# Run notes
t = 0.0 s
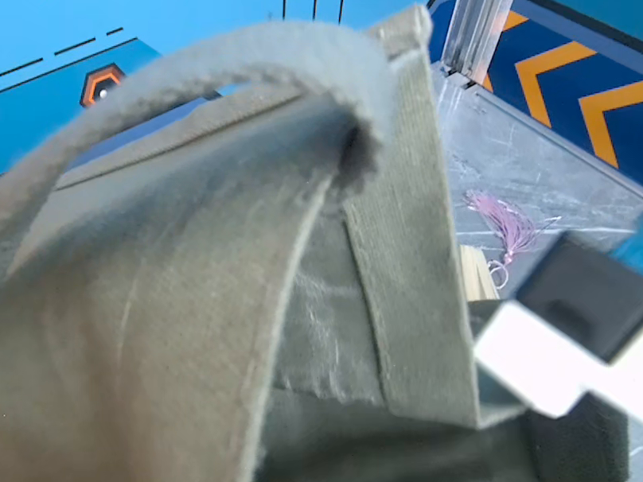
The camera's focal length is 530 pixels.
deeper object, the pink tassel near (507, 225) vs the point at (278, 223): pink tassel near (507, 225)
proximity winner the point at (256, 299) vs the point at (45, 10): point at (256, 299)
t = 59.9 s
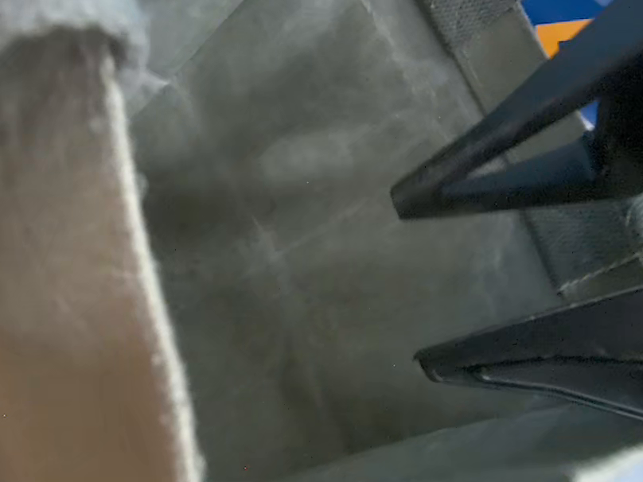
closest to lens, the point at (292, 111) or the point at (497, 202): point at (497, 202)
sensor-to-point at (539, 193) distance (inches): 8
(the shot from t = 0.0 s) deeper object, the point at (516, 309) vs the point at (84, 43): point at (84, 43)
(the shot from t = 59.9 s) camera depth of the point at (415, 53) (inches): 9
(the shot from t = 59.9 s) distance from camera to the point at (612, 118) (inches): 7
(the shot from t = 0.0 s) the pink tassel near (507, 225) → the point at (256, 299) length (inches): 20
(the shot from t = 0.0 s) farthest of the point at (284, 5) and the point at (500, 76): point at (500, 76)
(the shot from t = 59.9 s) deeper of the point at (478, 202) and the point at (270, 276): point at (270, 276)
